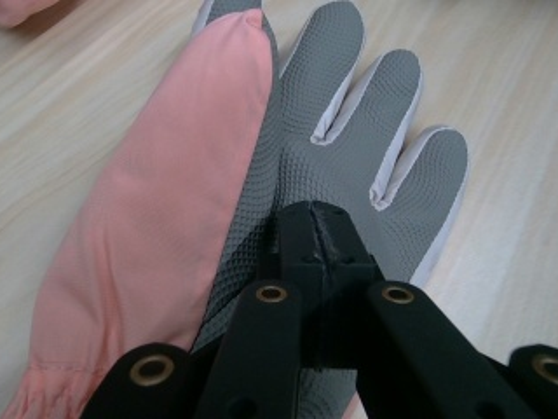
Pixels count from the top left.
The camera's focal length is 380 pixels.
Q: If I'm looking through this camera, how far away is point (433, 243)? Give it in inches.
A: Roughly 4.8 inches from the viewpoint.
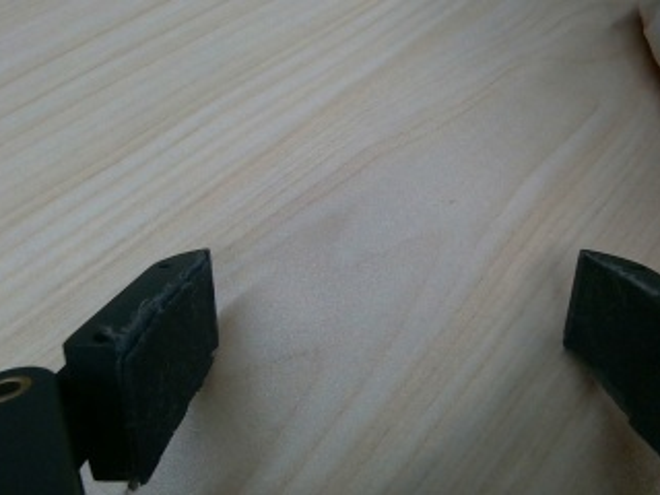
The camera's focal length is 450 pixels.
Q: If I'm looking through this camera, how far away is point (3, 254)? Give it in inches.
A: Roughly 4.6 inches from the viewpoint.
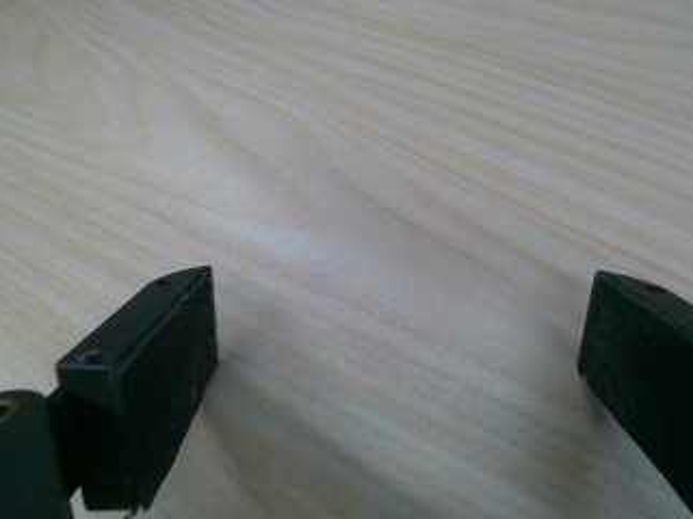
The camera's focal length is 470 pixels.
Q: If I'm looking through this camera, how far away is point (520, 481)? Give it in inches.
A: Roughly 3.6 inches from the viewpoint.
